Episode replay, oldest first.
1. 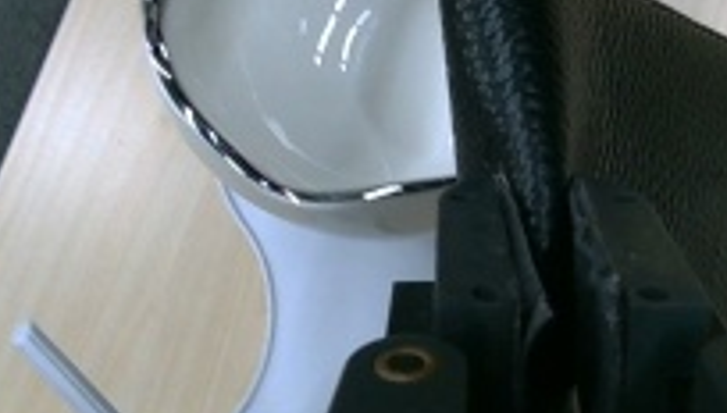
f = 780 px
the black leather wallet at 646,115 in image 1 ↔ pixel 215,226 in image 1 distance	21.6 cm
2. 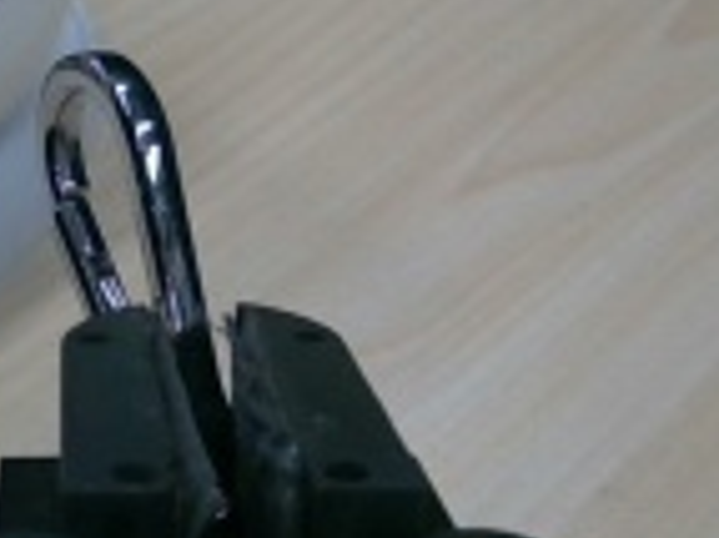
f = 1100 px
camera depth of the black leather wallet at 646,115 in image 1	15.0 cm
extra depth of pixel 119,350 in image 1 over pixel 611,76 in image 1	20.1 cm
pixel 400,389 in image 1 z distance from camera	6.8 cm
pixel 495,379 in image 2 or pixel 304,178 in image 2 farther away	pixel 304,178 in image 2
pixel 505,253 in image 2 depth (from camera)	28.2 cm
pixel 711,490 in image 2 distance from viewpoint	24.1 cm
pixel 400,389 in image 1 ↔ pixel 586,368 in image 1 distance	2.8 cm
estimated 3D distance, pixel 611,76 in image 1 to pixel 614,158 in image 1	1.6 cm
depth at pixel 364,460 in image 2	8.2 cm
